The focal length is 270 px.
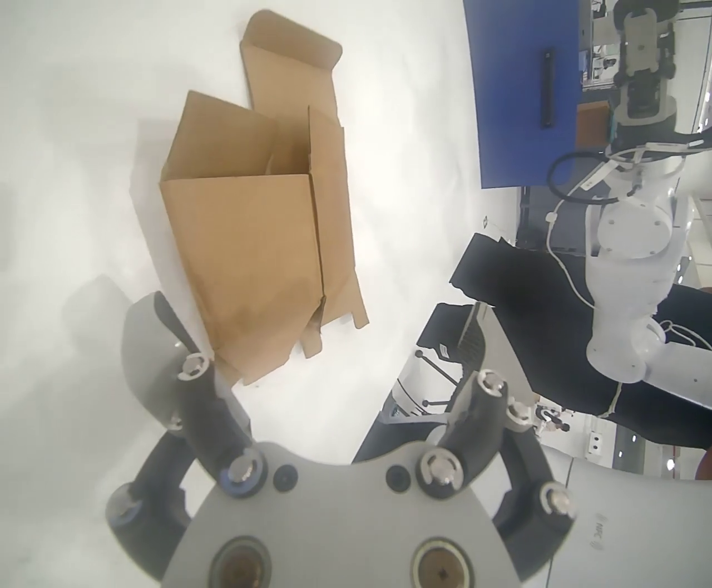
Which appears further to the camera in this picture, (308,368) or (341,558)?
(308,368)

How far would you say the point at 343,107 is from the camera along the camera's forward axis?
0.220 m

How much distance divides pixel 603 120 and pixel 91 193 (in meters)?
0.882

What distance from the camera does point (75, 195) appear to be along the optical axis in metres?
0.109

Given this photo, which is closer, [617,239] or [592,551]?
[592,551]

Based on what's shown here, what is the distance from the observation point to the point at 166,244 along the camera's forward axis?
0.140 m

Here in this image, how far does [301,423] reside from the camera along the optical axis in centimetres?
24.2

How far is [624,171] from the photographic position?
26.0 cm

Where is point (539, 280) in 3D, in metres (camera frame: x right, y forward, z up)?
(0.493, 0.663, 0.033)

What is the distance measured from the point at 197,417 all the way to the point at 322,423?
0.217m

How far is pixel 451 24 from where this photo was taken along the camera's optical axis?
34.4cm

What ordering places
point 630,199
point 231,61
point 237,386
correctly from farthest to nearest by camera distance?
1. point 630,199
2. point 237,386
3. point 231,61

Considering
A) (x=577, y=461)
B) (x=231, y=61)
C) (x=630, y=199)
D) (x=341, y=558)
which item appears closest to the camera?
(x=341, y=558)

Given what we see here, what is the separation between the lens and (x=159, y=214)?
135 millimetres

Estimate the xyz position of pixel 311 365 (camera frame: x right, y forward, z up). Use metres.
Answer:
(-0.031, 0.241, -0.065)

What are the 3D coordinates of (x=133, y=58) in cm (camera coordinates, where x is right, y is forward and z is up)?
(-10.0, 11.3, 11.1)

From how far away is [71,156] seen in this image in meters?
0.105

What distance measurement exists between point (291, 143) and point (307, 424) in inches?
9.27

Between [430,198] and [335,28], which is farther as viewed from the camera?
[430,198]

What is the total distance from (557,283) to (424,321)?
1.462ft

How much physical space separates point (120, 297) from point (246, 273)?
0.206 ft

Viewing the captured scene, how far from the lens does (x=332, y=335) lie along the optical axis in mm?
258

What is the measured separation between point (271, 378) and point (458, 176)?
42.8 cm
